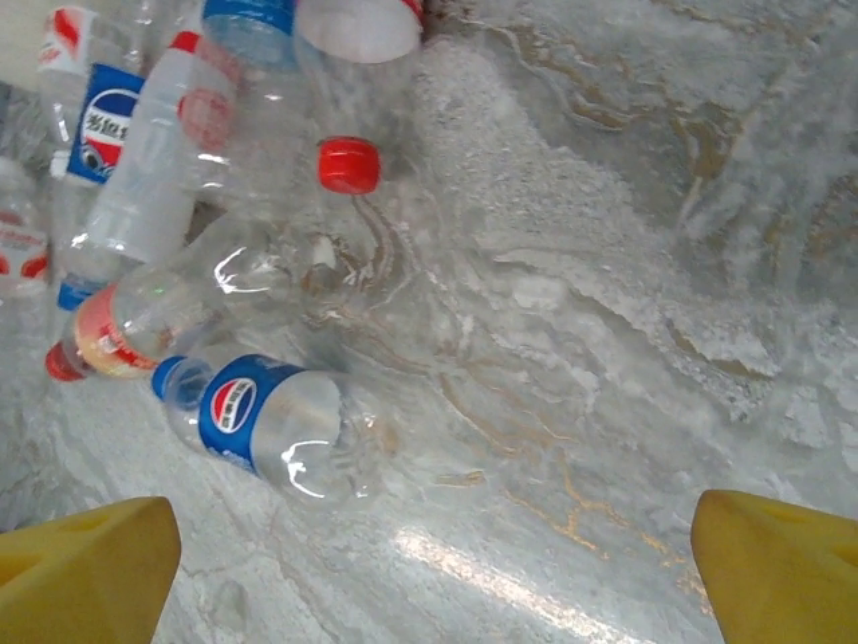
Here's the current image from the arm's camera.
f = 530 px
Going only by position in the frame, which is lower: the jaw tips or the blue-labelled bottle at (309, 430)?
The jaw tips
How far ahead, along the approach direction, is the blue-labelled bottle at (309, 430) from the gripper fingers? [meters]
Roughly 0.122 m
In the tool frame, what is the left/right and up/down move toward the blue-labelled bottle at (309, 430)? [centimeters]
Left 5.5 cm; down 7.2 cm
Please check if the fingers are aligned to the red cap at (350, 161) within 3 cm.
Nope
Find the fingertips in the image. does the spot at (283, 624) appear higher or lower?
Lower
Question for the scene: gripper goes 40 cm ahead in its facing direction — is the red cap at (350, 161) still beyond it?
Nope
